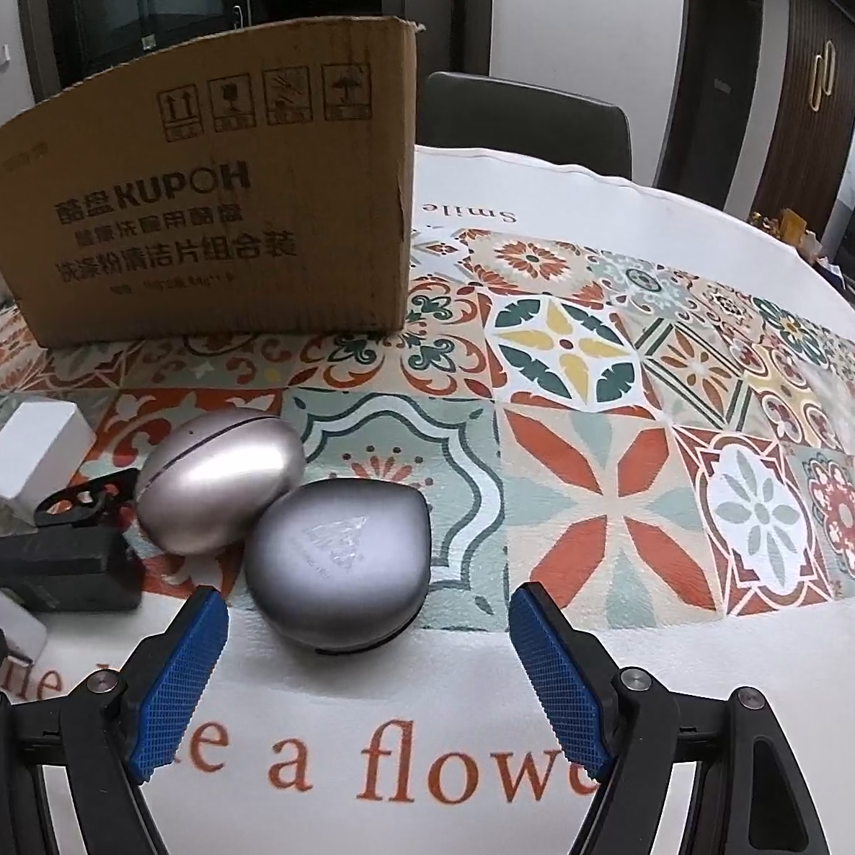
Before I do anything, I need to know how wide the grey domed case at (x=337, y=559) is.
About 2.0 inches.
